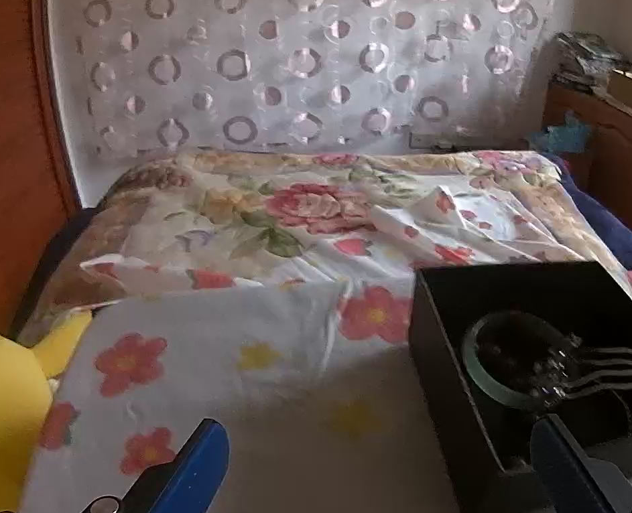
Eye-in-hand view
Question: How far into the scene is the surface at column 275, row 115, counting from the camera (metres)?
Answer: Roughly 1.867 m.

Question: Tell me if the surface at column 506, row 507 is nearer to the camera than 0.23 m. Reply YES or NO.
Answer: YES.

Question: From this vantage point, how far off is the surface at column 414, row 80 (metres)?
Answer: Roughly 1.816 m.

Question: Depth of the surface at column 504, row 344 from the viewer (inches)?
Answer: Roughly 8.9 in.

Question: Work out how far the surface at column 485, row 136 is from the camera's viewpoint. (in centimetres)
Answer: Roughly 194.0 cm.

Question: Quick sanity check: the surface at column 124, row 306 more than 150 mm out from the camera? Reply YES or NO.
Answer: YES.

